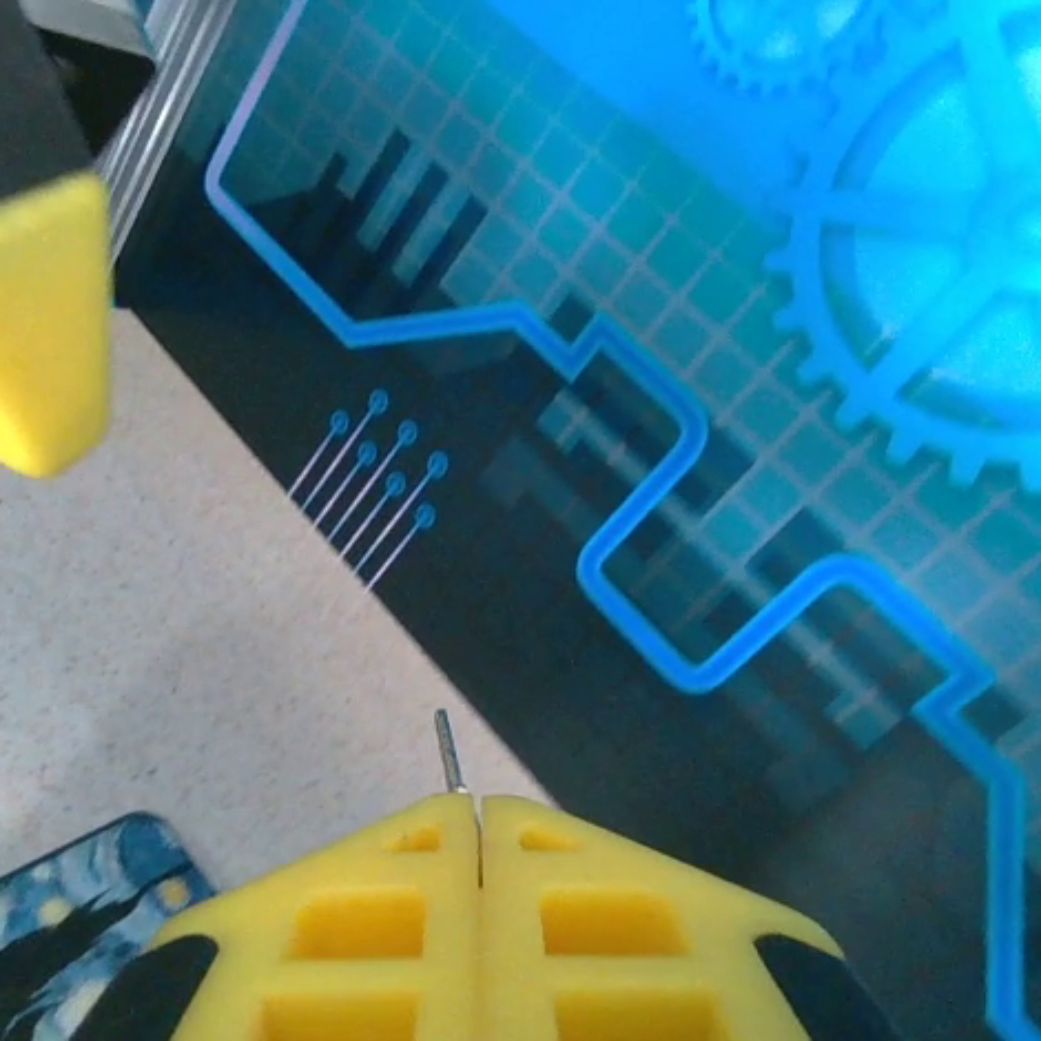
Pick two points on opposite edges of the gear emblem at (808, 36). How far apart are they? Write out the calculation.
Actual size ≈ 10.8 cm
Edge pixels: (694, 36), (875, 36)
Size in pixels = 875 - 694 = 181 px
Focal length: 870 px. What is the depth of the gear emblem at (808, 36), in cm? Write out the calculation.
Depth = focal length · actual size / size in pixels = 870 · 10.8 / 181 = 51.9 cm
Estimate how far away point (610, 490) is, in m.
0.615
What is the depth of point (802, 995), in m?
0.056
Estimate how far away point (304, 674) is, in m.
0.607
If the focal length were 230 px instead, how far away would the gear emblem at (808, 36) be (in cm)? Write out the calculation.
Depth = focal length · actual size / size in pixels = 230 · 10.8 / 181 = 13.7 cm
